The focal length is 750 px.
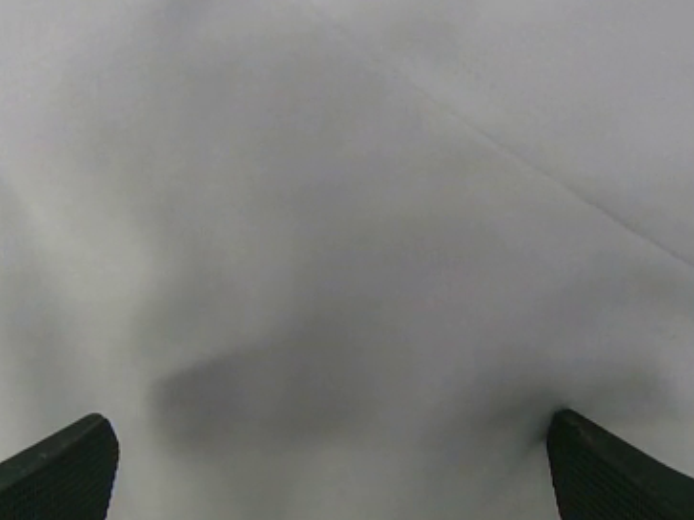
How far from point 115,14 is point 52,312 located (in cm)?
6.3

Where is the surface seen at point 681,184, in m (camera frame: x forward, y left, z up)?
(0.137, -0.061, 0.014)

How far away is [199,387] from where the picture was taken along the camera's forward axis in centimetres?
16.1

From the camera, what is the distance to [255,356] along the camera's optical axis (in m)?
0.16

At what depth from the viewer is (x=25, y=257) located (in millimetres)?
161

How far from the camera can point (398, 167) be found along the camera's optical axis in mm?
145

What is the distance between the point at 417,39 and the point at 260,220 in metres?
0.04

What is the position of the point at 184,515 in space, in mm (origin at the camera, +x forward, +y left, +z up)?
(168, 37, -59)

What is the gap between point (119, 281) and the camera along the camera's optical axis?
0.16 m

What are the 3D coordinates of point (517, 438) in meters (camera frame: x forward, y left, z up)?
(0.152, -0.035, -0.037)

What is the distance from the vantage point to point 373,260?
0.15 meters

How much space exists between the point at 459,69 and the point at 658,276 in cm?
5.4

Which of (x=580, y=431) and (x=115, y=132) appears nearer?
(x=580, y=431)

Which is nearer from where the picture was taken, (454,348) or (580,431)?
(580,431)

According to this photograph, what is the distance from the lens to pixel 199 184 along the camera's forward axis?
0.15 m

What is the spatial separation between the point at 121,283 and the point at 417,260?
0.205 ft

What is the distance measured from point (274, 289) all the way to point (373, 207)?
0.03 meters

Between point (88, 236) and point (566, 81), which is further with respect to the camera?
point (88, 236)

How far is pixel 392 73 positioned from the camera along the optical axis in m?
0.14

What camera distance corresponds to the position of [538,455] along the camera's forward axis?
152mm

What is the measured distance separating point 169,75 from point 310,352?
61mm
